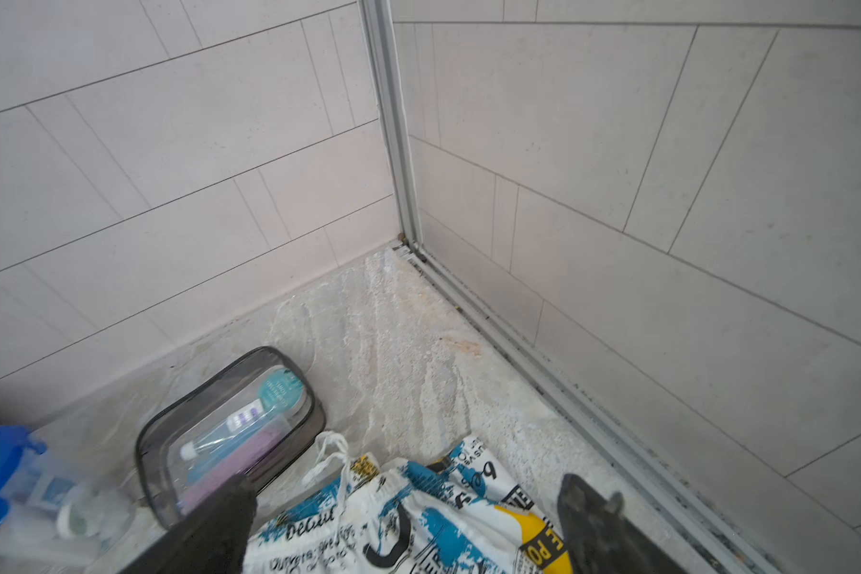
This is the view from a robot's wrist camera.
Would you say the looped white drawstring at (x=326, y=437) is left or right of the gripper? left
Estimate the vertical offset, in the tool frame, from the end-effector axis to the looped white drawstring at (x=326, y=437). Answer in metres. down by 0.215
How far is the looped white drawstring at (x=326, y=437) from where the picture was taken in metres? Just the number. 0.386
